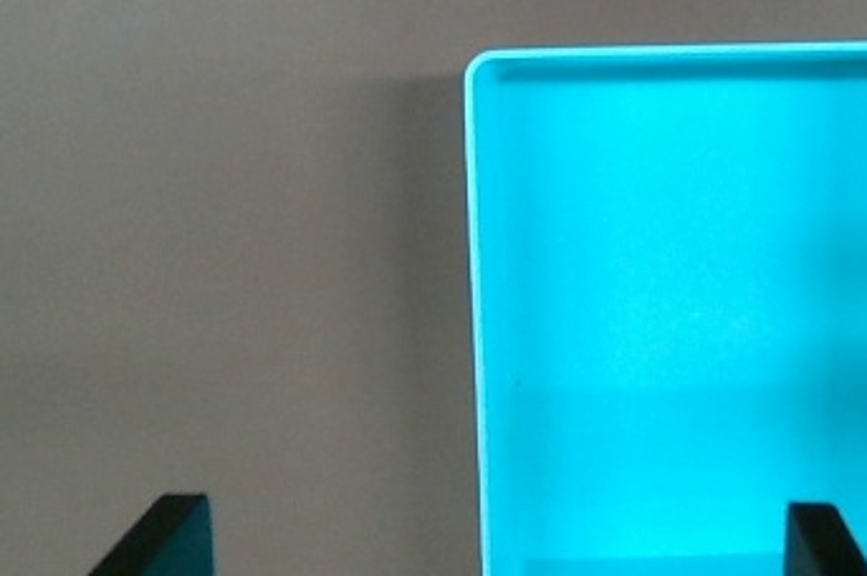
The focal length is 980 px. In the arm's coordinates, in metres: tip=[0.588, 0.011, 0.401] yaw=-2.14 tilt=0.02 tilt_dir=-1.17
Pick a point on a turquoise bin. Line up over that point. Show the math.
Turquoise bin: pixel (721, 231)
Going straight down, the gripper lands at: (539, 202)
Gap right in the image ≈ 0.103 m
Gap up in the image ≈ -0.018 m
Image right, in the arm's axes = (cos(yaw), sin(yaw)) = (cos(-2.14), sin(-2.14)) = (-0.539, -0.842)
Image up, in the arm's axes = (-sin(yaw), cos(yaw)) = (0.842, -0.539)
Move = gap right · image right + gap up · image up = 0.103 · (-0.539, -0.842) + (-0.018) · (0.842, -0.539) = (-0.071, -0.077) m
Target = tip + move = (0.588, 0.011) + (-0.071, -0.077) = (0.517, -0.066) m
Length of the move = √((-0.071)² + (-0.077)²) = 0.105 m
Lined up before moving (within 0.02 m)? 0.105 ≥ 0.02, so no
